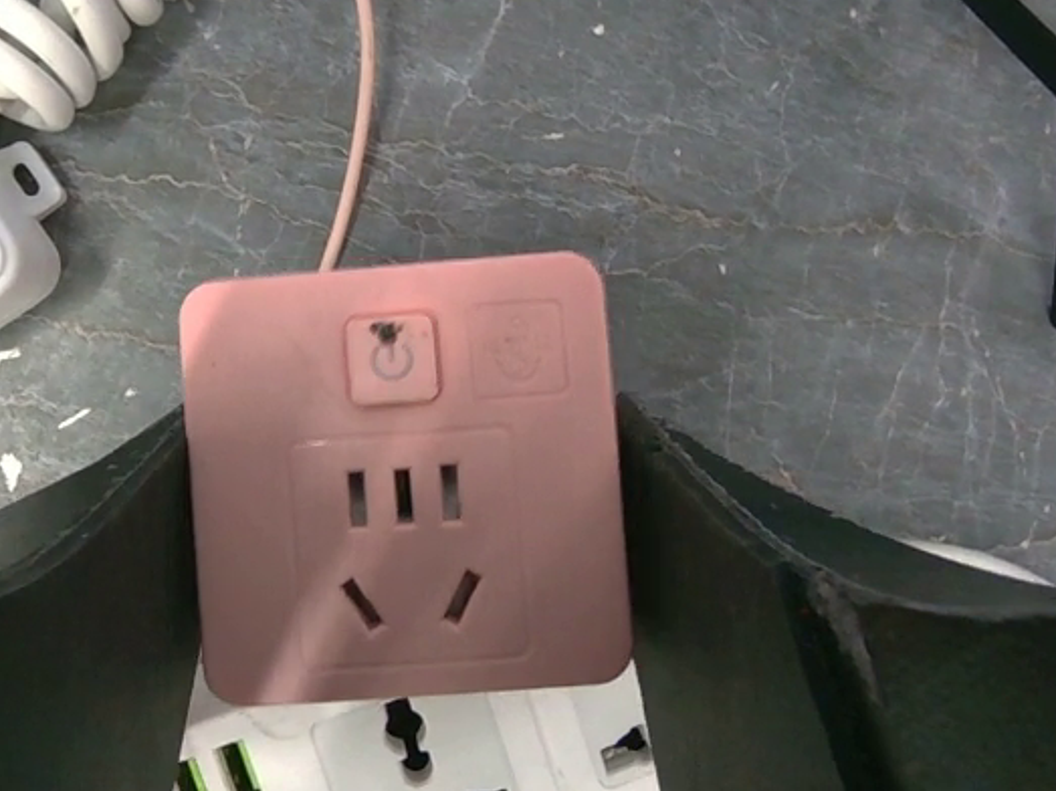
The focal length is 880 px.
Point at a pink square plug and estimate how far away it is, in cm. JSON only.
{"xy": [400, 428], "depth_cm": 11.7}
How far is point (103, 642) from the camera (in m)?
0.085
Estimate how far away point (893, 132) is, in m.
0.211
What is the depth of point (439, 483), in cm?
11.7
